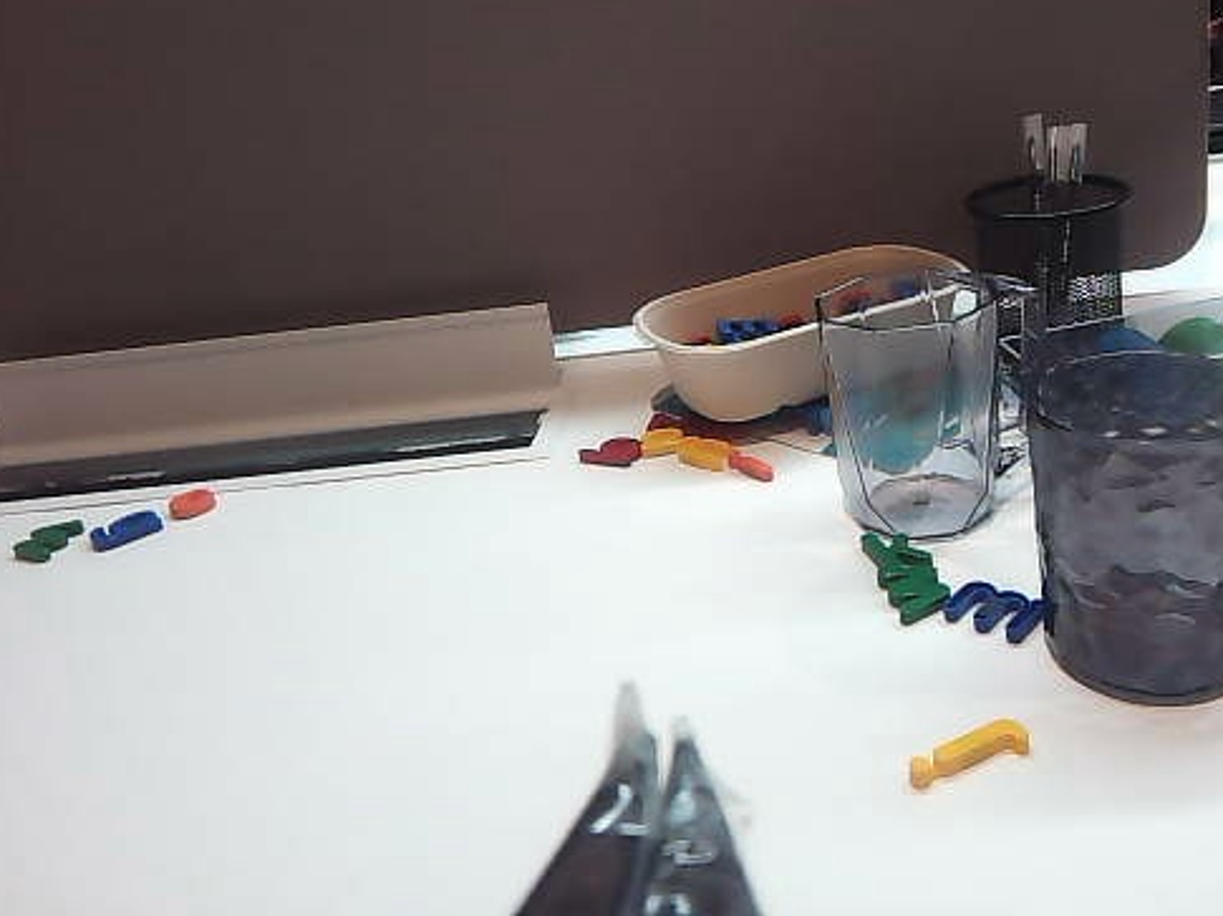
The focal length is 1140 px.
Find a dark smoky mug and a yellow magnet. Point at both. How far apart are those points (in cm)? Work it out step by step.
Dark smoky mug: pixel (1151, 442), depth ≈ 35.5 cm
Yellow magnet: pixel (999, 733), depth ≈ 37.3 cm
Difference in the image plane ≈ 10.5 cm
Depth difference = 37.3 − 35.5 = 1.8 cm
Total distance = √(difference in the image plane² + depth difference²) = √(10.5² + 1.8²) = 10.7 cm
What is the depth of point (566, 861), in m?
0.35
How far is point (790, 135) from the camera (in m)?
0.71
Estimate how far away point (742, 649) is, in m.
0.44
